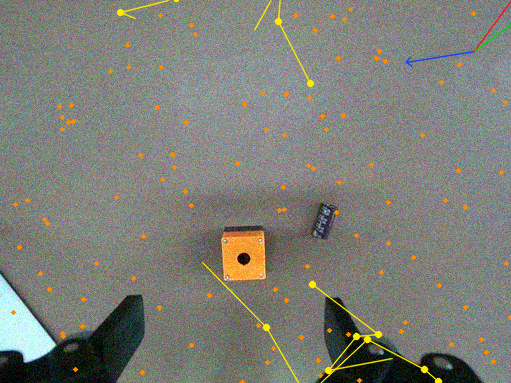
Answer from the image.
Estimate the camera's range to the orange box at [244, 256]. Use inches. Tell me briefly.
Roughly 21.3 inches from the viewpoint.
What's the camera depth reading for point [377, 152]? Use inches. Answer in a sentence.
It's 21.7 inches away.
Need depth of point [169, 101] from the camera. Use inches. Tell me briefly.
20.9 inches from the camera.
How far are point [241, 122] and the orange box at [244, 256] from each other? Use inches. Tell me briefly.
approx 9.2 inches
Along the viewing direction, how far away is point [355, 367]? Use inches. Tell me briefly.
Around 3.8 inches.
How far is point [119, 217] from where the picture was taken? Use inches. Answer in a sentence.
It's about 22.3 inches away.
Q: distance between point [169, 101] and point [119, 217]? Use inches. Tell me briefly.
Roughly 9.1 inches.
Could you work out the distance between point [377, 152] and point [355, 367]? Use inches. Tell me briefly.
About 19.9 inches apart.
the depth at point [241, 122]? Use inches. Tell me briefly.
Around 21.2 inches.
